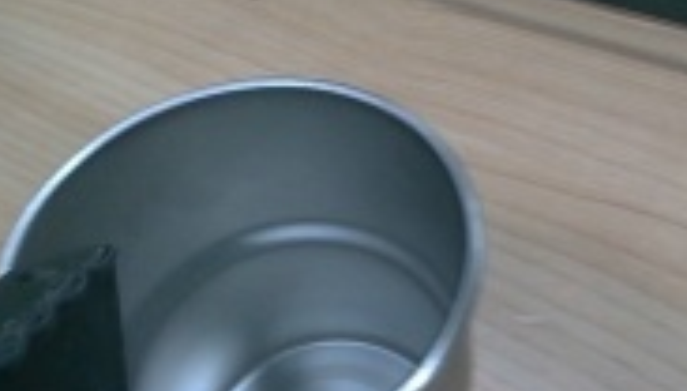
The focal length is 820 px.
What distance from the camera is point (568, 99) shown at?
254 millimetres

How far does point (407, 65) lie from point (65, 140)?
0.385 feet

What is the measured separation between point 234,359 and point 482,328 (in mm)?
63

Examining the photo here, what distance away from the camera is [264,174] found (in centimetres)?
17.0

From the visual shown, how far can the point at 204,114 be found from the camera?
0.16 metres

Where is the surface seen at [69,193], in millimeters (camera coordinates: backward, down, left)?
(-150, 0, 49)

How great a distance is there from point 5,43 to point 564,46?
8.25 inches

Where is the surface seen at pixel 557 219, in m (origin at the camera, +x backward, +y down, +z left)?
(-0.226, 0.007, -0.060)

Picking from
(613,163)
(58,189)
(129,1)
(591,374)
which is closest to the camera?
(58,189)

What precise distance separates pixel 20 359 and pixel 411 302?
0.389ft

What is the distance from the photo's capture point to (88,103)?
0.960 feet

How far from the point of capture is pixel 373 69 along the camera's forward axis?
0.28 meters

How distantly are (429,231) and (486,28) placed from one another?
0.479 feet

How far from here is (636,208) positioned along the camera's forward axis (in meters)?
0.22

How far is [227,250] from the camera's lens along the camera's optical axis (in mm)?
181

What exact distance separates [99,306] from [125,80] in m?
0.22

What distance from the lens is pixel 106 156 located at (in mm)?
154

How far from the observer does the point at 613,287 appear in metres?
0.21

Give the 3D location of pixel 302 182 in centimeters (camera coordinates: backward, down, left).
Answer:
(-17.1, -0.3, 0.8)

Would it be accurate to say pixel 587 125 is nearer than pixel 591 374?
No

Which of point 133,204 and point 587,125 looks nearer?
point 133,204

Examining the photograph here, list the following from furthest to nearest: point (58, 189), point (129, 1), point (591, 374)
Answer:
point (129, 1), point (591, 374), point (58, 189)
